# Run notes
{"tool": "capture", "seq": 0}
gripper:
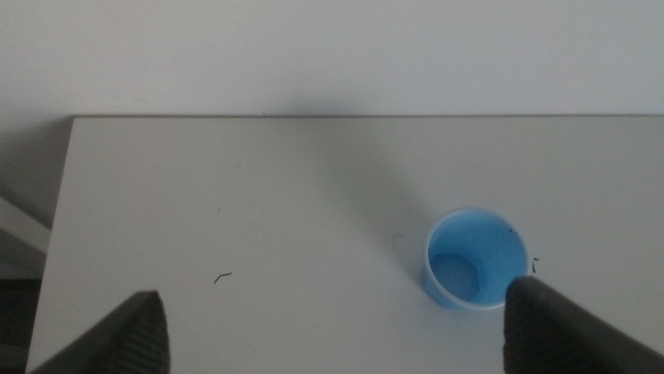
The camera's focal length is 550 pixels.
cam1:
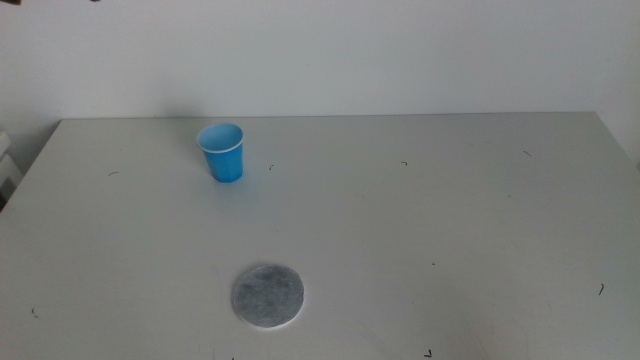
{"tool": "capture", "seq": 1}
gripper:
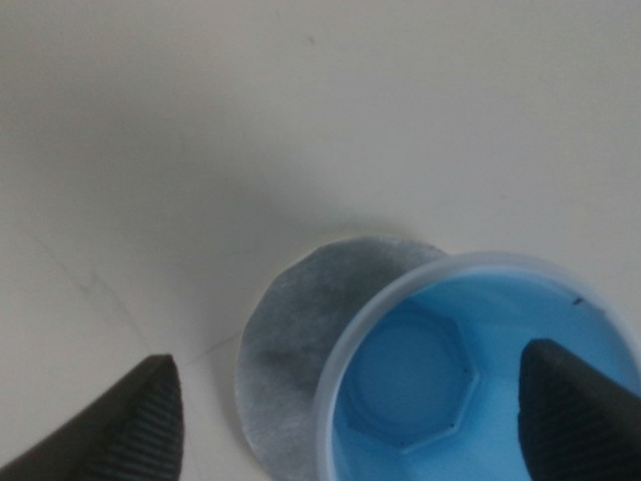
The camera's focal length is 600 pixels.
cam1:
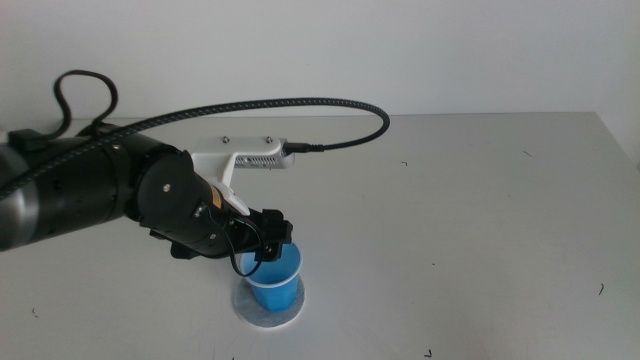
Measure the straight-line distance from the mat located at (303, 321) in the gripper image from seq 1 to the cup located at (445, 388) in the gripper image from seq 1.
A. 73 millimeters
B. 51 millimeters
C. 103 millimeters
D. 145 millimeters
B.

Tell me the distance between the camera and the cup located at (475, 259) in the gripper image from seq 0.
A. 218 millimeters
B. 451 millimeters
B.

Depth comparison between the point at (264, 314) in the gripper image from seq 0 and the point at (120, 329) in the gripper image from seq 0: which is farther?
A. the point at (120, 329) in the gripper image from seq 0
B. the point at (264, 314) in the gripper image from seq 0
B.

